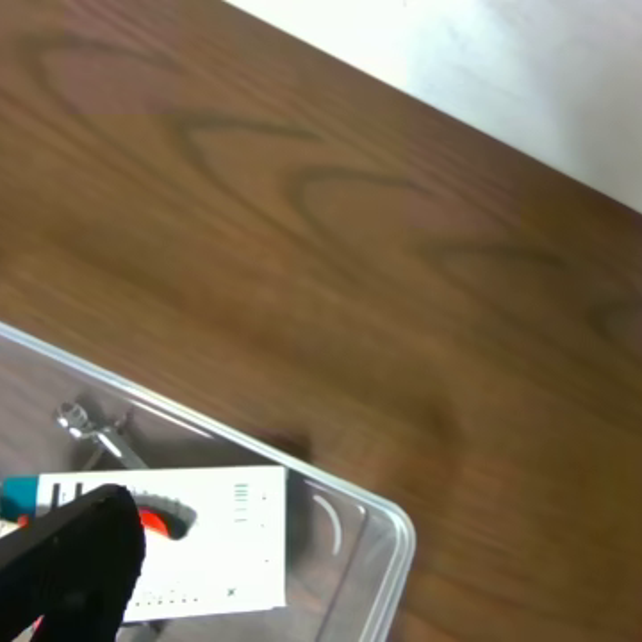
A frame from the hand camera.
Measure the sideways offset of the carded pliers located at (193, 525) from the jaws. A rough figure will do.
Left by 12 centimeters.
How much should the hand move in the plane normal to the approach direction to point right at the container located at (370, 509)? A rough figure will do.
Left by 2 centimeters, down by 20 centimeters.
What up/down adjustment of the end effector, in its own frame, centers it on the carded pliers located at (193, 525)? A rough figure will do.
Down by 16 centimeters.
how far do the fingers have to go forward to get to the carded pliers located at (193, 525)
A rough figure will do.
17 centimeters.
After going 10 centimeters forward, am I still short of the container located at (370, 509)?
Yes.
